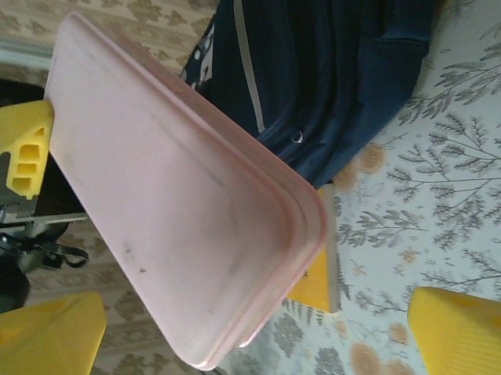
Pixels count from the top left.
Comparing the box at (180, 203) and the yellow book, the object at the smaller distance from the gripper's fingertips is the box.
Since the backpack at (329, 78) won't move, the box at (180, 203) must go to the right in the image to meet it.
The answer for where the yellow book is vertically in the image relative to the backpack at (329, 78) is down.
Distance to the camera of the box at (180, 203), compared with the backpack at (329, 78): closer.
